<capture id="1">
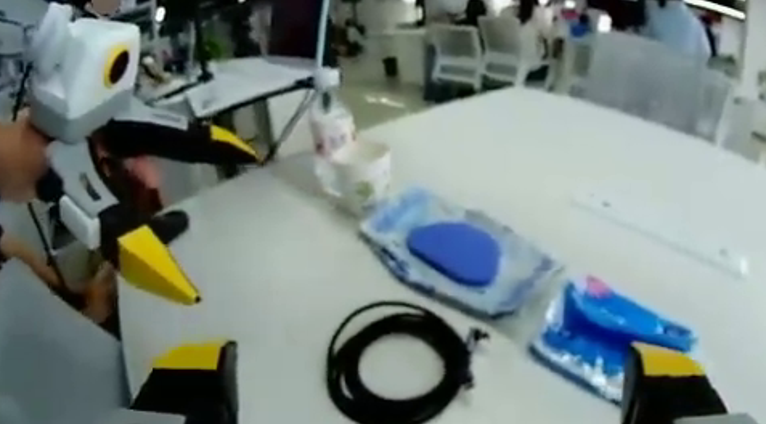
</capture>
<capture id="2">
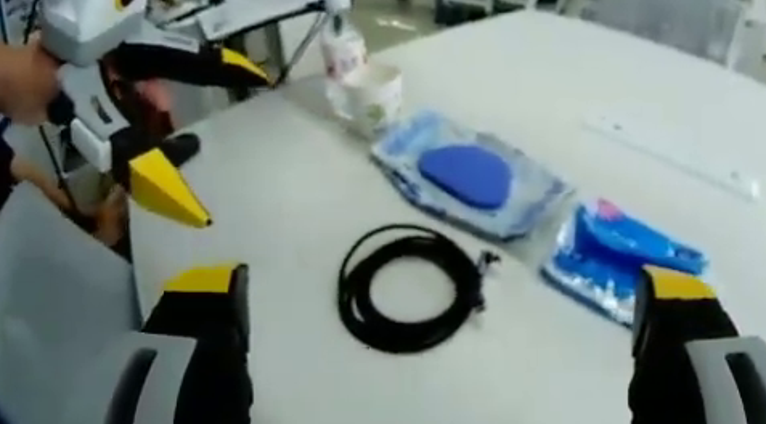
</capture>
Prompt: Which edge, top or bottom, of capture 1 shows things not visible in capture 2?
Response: Top.

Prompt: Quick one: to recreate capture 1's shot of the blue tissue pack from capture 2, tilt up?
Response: Yes.

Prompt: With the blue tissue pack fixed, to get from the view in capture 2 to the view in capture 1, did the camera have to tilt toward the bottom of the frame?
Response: No.

